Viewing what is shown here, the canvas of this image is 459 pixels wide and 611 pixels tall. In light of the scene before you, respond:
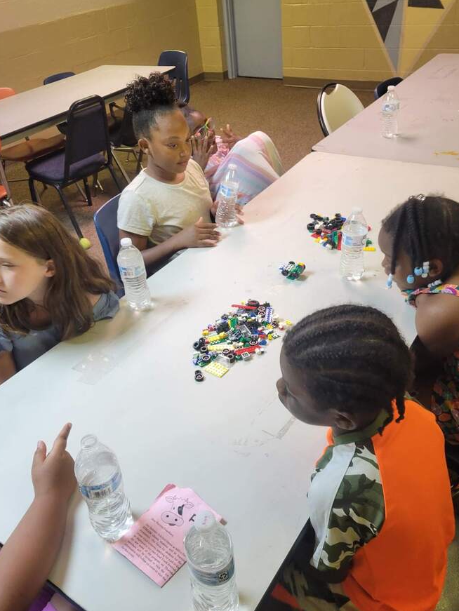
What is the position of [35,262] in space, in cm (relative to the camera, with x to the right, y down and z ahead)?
(-50, -11, 127)

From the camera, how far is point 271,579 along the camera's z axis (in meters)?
0.82

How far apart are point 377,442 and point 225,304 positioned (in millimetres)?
724

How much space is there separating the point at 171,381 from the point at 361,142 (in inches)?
72.0

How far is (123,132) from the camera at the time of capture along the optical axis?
395 centimetres

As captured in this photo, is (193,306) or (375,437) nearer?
(375,437)

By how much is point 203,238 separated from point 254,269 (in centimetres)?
26

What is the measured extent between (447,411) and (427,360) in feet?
0.47

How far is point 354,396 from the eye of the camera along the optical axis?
0.81 meters

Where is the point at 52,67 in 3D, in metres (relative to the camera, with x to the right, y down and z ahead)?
(-1.81, -2.45, 5.07)

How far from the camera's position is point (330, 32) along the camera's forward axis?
5.72m

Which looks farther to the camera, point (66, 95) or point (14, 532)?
point (66, 95)

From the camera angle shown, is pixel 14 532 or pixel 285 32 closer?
pixel 14 532

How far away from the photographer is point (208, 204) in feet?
6.64

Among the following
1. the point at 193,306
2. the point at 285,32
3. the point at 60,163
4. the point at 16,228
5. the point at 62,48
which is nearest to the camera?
the point at 16,228

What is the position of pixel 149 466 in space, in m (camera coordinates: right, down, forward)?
(-0.16, 0.33, 1.02)

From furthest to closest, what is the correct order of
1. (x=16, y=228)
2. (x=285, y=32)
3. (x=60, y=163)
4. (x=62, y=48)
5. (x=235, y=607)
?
(x=285, y=32) > (x=62, y=48) > (x=60, y=163) > (x=16, y=228) > (x=235, y=607)

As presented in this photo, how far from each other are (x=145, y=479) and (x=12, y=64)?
4.93 meters

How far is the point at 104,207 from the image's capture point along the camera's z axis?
178 cm

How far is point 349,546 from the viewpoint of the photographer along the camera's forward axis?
0.82 metres

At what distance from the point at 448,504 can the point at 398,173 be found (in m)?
1.62

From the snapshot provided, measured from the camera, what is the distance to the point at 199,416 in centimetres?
112

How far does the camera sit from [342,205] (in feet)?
6.45
